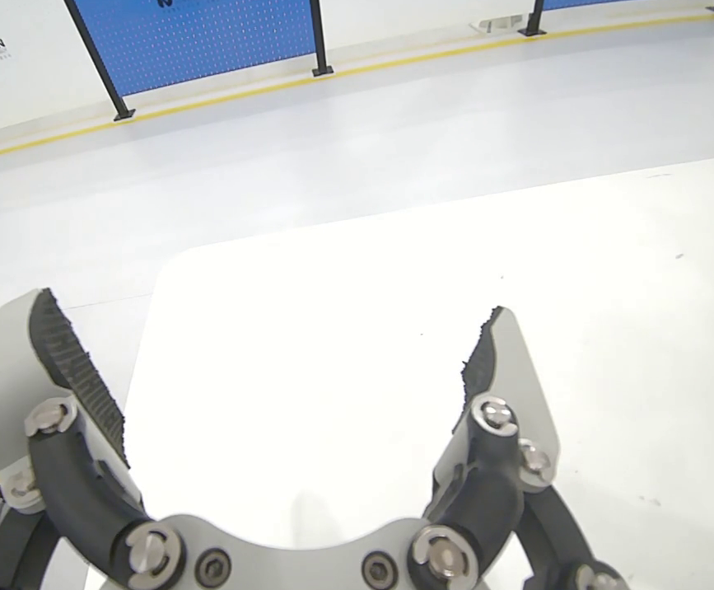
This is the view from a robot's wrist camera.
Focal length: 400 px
farther from camera (the surface at 114,306 vs the surface at 299,154): the surface at 299,154
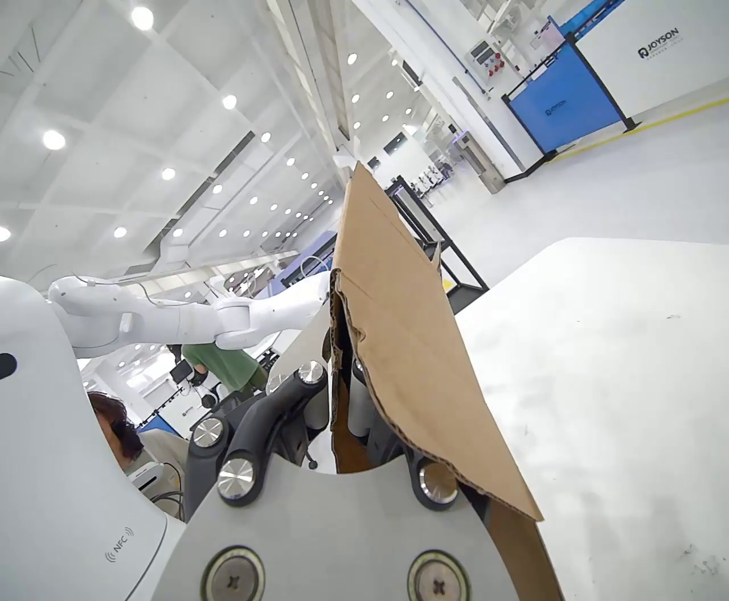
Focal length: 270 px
farther from camera (the surface at 429,191 vs the surface at 587,101): the surface at 429,191
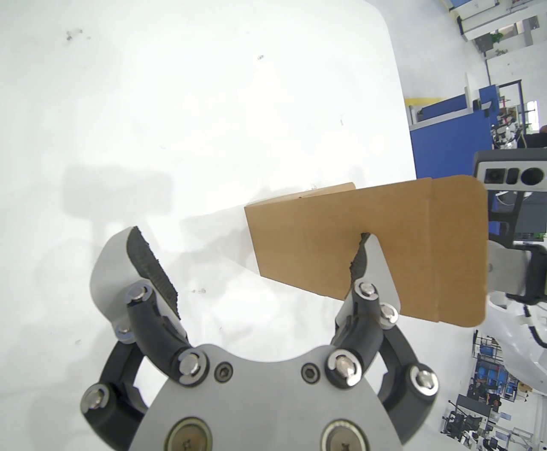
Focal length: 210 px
farther from camera (the surface at 437,38 vs the surface at 327,269): the surface at 437,38
